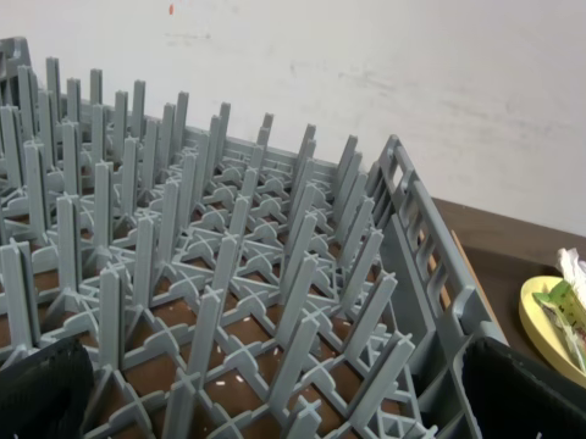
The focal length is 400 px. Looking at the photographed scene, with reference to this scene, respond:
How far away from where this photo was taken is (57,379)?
0.079 metres

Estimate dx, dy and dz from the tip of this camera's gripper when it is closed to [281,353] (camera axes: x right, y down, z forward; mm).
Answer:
(-3, 65, 198)

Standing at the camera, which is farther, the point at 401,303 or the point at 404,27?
the point at 404,27

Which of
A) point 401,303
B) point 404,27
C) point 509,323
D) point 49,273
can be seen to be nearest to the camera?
point 49,273

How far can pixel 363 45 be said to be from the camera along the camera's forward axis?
529 mm

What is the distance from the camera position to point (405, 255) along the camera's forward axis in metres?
0.361

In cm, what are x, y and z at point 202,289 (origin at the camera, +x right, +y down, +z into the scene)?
(-7.5, 5.7, 32.0)

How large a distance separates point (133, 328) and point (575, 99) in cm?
62.0

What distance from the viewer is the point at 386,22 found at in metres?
0.515

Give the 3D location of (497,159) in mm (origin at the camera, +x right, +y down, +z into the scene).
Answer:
(301, -89, 599)

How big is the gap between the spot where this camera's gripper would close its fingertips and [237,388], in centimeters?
18.6

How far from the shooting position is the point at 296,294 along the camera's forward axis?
26.8cm

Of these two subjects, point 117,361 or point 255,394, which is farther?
point 255,394

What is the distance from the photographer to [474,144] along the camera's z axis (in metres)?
0.590

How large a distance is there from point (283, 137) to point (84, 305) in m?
0.394

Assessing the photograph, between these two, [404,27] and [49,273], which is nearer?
[49,273]

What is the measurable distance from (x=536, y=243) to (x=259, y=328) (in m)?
0.471

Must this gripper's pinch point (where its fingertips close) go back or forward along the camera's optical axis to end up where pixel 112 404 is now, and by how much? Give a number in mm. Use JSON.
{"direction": "forward", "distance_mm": 129}

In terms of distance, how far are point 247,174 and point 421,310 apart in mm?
213

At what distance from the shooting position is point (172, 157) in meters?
0.491

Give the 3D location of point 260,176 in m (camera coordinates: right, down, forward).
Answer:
(-0.042, -0.055, 0.507)

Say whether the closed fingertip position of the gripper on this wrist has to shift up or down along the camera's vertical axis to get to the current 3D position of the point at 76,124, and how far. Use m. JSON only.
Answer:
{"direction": "up", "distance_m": 0.119}

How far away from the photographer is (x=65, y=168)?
361mm

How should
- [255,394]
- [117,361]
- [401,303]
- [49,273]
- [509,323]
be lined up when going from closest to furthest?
[117,361], [255,394], [49,273], [401,303], [509,323]

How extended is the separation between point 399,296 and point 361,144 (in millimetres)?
303

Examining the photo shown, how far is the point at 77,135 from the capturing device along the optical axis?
350mm

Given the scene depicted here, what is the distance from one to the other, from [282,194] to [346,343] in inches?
9.09
